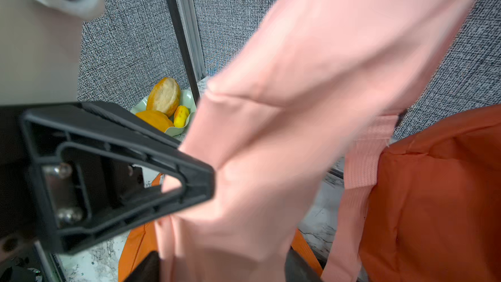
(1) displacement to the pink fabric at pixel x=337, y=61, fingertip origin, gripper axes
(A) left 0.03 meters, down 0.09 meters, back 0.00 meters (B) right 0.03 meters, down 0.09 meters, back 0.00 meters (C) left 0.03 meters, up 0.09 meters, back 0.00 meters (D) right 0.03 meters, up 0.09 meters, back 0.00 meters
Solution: (D) right 0.03 meters, up 0.09 meters, back 0.00 meters
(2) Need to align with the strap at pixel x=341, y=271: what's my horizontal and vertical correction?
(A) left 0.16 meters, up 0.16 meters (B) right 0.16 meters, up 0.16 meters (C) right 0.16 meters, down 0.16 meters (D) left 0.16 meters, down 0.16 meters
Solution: (C) right 0.16 meters, down 0.16 meters
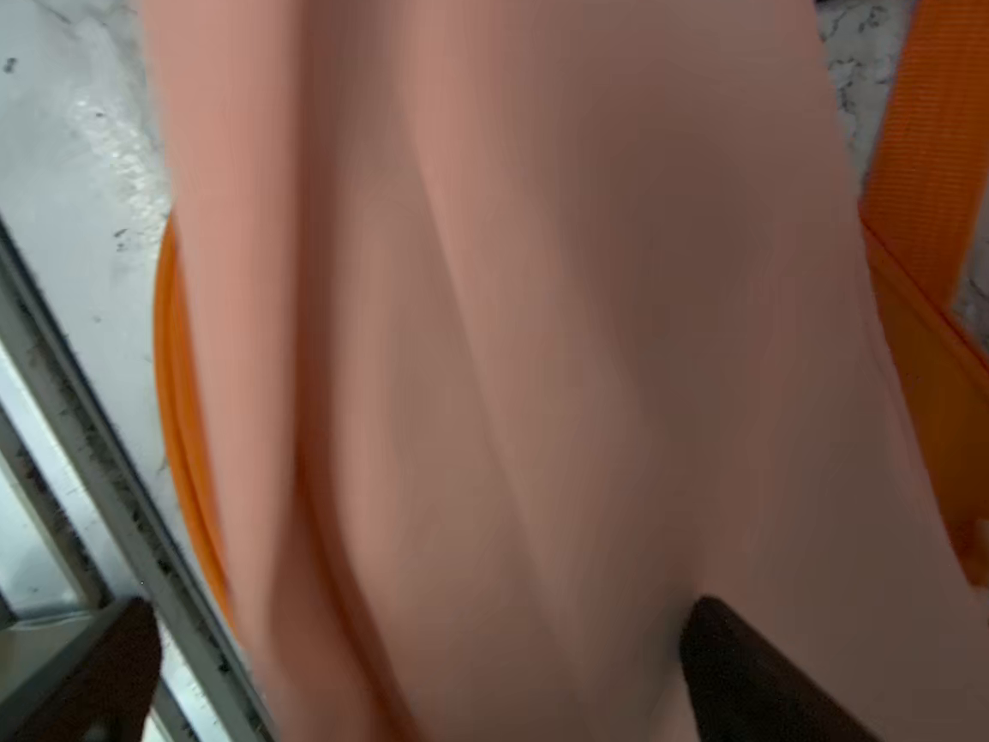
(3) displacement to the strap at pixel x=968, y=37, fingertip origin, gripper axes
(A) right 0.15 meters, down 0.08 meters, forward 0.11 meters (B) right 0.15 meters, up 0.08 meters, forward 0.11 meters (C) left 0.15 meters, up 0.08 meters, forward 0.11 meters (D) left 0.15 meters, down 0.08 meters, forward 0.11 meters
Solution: (B) right 0.15 meters, up 0.08 meters, forward 0.11 meters
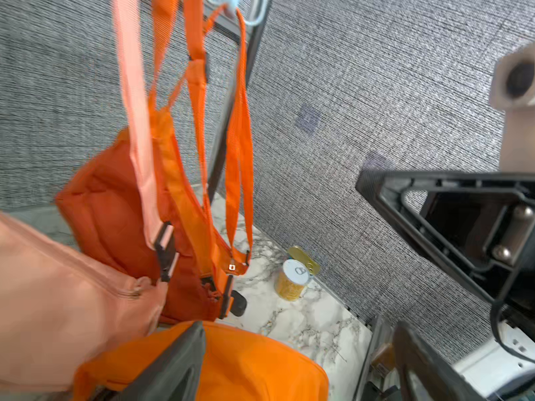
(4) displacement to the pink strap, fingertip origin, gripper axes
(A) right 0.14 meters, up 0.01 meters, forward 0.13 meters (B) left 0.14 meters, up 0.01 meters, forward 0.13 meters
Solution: (B) left 0.14 meters, up 0.01 meters, forward 0.13 meters
